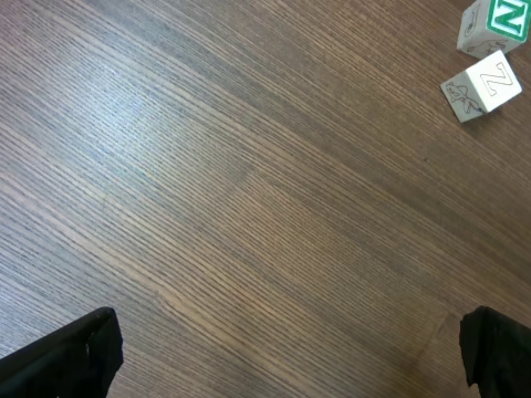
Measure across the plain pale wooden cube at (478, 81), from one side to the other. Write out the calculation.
Actual span ≈ 3.0 cm
Opposite edges: (470, 67), (493, 109)
Apparent span = √((493 - 470)² + (109 - 67)²) = 48 px
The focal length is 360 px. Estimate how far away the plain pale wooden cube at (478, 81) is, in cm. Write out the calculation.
Distance from the camera = focal length · actual span / apparent span = 360 · 3.0 / 48 = 22.5 cm
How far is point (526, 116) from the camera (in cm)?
26.5
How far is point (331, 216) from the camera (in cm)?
23.4
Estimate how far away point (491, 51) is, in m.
0.246
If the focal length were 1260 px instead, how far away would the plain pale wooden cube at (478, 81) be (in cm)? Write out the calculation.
Distance from the camera = focal length · actual span / apparent span = 1260 · 3.0 / 48 = 78.8 cm
